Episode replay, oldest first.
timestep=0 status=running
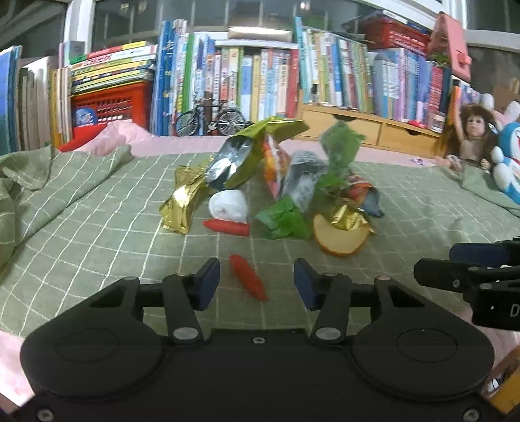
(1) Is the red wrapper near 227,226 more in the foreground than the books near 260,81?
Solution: Yes.
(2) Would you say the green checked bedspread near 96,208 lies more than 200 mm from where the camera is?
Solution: Yes.
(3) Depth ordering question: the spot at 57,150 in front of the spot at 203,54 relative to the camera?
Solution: Yes.
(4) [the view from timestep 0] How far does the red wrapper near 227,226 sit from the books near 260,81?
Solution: 473 mm.
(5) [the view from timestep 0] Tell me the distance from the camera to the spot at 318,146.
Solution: 542 mm.
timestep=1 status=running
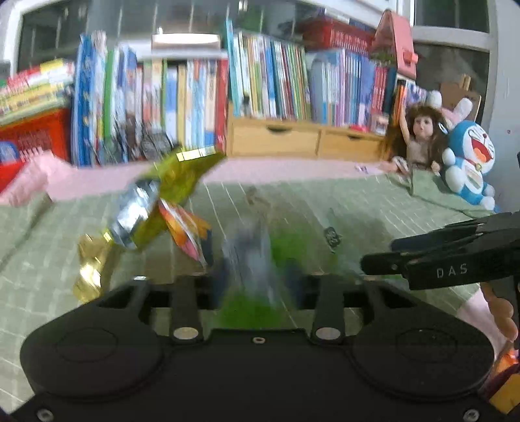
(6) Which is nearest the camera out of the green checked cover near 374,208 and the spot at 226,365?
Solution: The spot at 226,365.
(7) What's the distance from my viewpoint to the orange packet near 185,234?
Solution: 200 mm.
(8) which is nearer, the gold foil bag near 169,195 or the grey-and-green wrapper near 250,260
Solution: The grey-and-green wrapper.
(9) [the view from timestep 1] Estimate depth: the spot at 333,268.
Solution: 245 mm.
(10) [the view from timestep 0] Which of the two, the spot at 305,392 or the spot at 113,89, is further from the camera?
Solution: The spot at 113,89.
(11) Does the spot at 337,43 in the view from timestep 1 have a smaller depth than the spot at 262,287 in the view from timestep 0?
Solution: No.
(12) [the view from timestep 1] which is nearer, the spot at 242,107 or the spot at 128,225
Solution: The spot at 128,225.
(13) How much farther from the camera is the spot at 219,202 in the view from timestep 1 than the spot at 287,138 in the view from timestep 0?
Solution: 77 mm.
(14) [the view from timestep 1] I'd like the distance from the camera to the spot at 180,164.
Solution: 214 mm.
